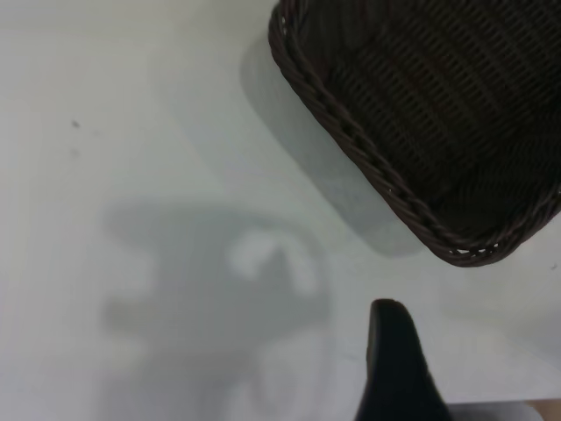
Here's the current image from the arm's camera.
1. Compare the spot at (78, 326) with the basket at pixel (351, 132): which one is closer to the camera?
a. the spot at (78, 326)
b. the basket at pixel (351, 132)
b
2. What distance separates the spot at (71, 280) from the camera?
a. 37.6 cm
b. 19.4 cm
a
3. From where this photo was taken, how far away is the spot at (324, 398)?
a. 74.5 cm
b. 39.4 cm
b
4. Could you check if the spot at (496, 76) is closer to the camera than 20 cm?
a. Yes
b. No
b
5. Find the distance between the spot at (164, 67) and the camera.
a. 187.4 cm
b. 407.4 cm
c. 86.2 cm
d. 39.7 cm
d
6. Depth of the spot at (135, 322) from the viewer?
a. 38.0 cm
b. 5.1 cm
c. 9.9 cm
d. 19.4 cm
a
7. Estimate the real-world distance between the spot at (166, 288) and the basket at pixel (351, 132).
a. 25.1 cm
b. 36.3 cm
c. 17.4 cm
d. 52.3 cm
c
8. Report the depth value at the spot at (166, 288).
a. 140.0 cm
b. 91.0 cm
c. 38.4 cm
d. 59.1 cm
c
